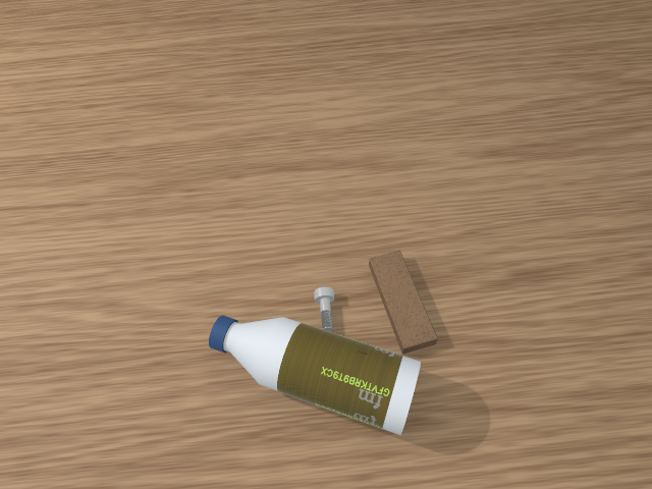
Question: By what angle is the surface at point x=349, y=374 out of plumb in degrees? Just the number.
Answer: 78

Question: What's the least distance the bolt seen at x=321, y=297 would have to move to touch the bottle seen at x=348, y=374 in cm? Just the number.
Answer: 1.3

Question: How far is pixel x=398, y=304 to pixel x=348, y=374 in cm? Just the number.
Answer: 10.1

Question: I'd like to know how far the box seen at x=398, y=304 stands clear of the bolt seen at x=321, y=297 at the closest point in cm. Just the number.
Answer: 4.2

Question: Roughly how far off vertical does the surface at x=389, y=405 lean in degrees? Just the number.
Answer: 53

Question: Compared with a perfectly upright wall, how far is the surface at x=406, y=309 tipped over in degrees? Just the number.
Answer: 90

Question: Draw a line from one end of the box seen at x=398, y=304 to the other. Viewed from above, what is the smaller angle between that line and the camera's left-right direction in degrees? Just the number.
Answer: 74

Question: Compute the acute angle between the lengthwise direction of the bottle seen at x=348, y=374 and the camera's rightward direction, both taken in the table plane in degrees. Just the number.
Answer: 20

